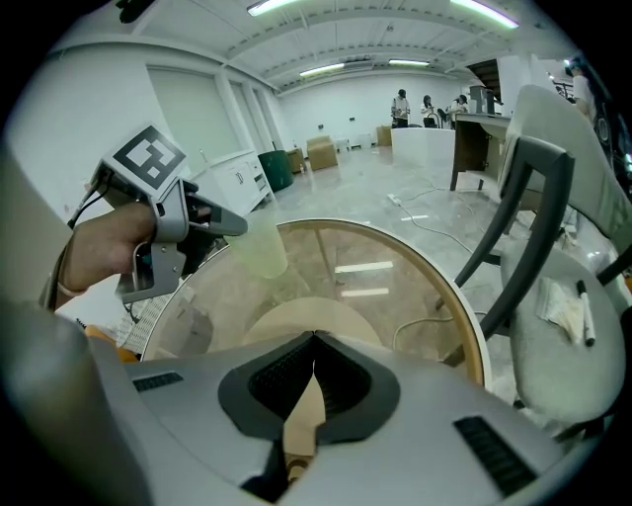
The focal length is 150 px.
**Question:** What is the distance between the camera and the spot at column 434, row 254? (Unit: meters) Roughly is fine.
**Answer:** Approx. 0.71 meters.

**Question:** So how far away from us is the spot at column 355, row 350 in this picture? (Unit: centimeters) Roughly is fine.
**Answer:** Approx. 8 centimeters.

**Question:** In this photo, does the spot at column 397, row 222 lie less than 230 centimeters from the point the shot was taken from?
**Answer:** Yes.

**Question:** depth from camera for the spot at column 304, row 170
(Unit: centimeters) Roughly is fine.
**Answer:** Approx. 308 centimeters.

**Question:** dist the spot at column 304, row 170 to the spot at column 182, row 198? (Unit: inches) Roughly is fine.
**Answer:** Approx. 140 inches.

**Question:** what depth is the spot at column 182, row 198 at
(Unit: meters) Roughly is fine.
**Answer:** Approx. 0.10 meters.

